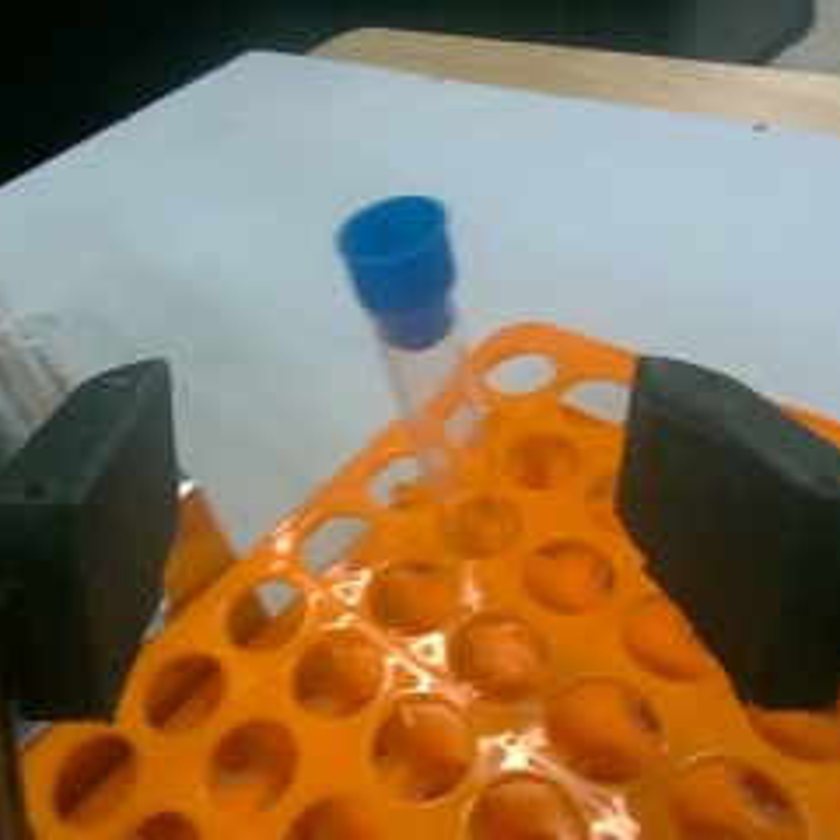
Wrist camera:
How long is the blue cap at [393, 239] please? about 2.2 centimetres
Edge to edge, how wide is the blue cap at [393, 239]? about 1.4 centimetres
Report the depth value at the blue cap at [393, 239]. about 11.0 centimetres
